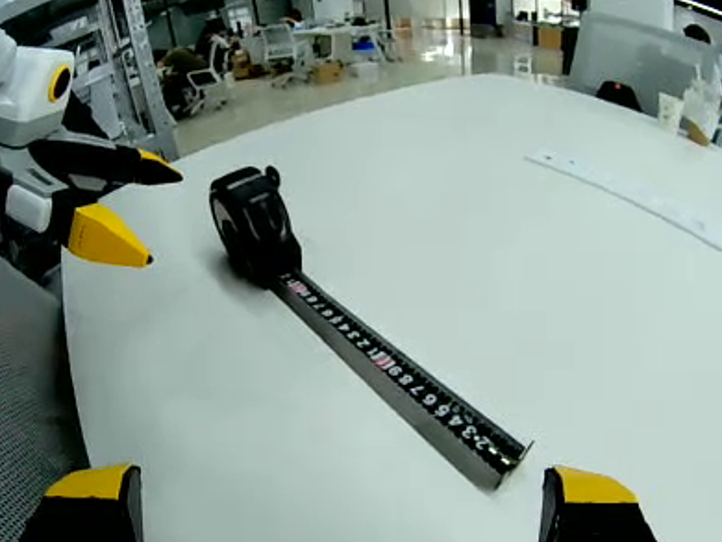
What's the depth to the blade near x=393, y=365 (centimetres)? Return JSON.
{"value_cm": 23.3}
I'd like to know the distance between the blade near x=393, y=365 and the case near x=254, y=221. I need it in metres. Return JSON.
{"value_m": 0.151}
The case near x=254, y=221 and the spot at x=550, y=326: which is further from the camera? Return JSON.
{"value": "case near x=254, y=221"}
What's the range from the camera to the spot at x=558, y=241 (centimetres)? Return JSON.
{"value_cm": 32.3}
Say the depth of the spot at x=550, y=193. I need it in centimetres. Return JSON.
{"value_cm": 39.4}
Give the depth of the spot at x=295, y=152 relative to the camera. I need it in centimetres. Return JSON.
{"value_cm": 56.1}
